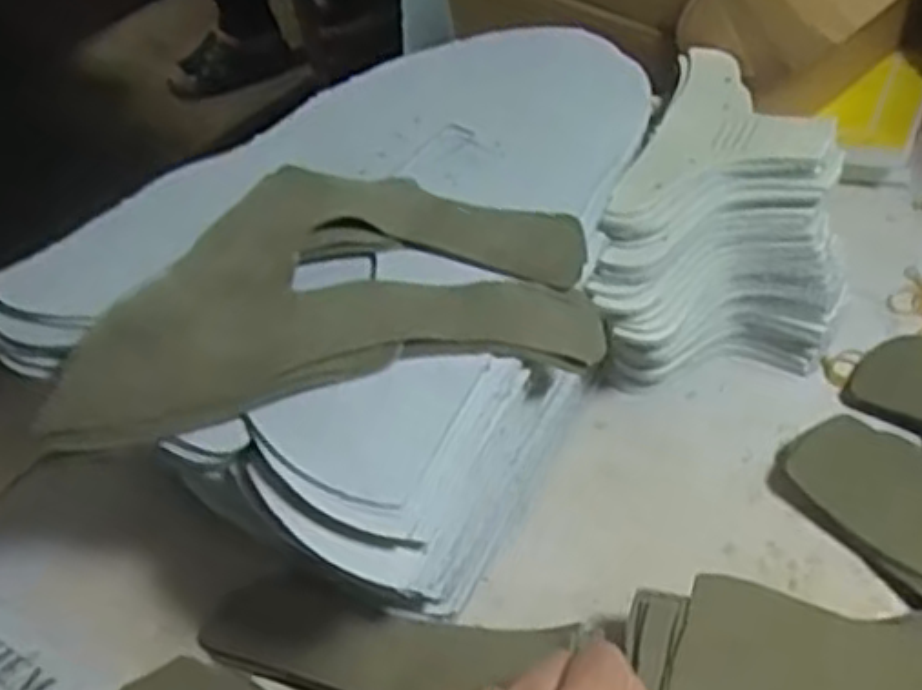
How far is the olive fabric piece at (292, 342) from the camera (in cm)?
41.1
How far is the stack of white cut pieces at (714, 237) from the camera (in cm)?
49.5
